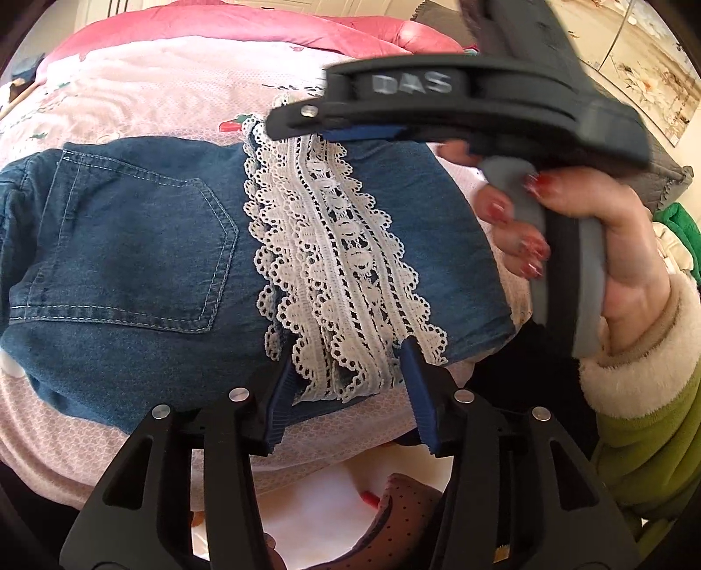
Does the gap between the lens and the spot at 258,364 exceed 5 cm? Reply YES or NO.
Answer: YES.
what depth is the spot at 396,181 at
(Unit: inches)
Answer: Roughly 7.3 in from the viewpoint.
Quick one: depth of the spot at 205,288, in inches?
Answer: About 4.3 in.
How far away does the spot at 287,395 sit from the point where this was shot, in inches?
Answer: The depth is 3.5 in.
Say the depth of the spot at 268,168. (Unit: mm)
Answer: The spot at 268,168 sits about 149 mm away.
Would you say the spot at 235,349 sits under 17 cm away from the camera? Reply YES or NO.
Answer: YES.
